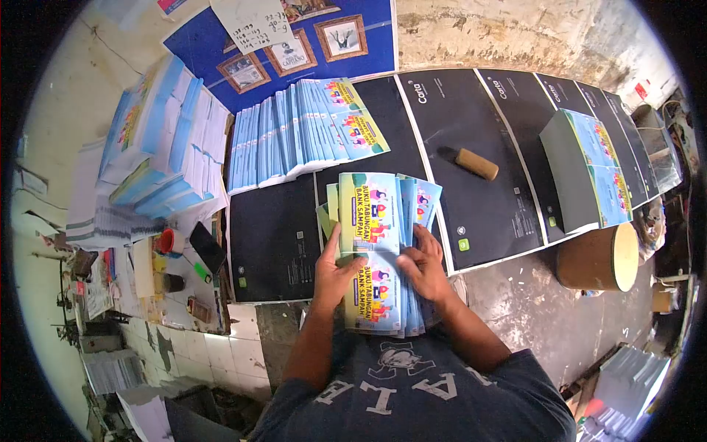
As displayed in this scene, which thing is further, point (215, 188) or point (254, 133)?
point (254, 133)

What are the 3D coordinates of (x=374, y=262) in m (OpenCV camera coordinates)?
(0.028, 0.072, 0.417)

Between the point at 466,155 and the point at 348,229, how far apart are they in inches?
13.09

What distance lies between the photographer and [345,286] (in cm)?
40.8

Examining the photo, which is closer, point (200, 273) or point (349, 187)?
point (349, 187)

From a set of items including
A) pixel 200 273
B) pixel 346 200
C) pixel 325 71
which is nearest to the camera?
pixel 346 200

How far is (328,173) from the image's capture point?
1.885 feet

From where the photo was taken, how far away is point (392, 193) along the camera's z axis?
0.441 meters

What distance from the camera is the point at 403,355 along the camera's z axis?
34.7 centimetres

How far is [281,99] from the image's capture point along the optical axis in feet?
1.934

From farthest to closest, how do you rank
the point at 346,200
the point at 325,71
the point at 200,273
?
the point at 325,71 > the point at 200,273 > the point at 346,200

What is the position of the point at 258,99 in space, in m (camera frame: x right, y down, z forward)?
(-0.340, -0.417, 0.628)

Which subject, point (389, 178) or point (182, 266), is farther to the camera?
point (182, 266)

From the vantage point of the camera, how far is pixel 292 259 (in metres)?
0.532

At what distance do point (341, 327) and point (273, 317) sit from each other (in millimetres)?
1116

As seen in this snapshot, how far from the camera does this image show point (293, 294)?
20.37 inches

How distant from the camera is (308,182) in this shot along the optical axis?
0.572m

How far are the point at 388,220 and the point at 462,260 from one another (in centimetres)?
20.4

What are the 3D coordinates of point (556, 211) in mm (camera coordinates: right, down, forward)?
(544, -31, 450)

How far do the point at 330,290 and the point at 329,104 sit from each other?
0.477m

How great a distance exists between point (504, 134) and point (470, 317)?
0.491 meters

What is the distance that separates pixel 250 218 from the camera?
0.573 metres

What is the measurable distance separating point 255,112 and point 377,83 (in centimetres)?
40.2
